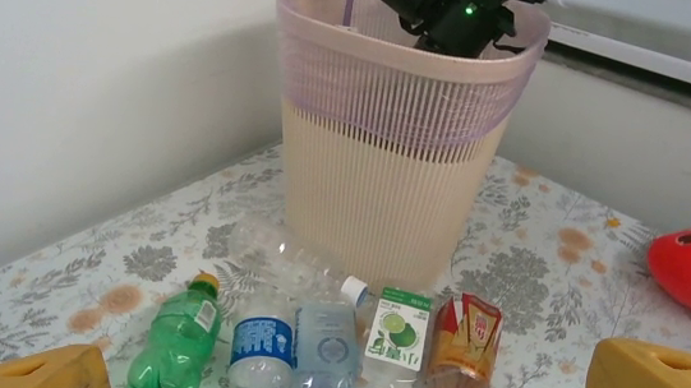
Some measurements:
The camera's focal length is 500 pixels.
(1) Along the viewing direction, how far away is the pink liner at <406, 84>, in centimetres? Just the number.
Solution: 41.3
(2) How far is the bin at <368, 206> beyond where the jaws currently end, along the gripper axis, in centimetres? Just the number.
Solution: 37.7
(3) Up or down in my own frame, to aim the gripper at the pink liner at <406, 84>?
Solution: down
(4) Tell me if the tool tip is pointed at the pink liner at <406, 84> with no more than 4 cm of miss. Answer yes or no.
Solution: no
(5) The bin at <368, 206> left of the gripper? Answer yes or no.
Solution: no
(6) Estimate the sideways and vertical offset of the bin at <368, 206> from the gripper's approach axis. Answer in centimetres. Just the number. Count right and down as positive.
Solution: 2.6, 16.9
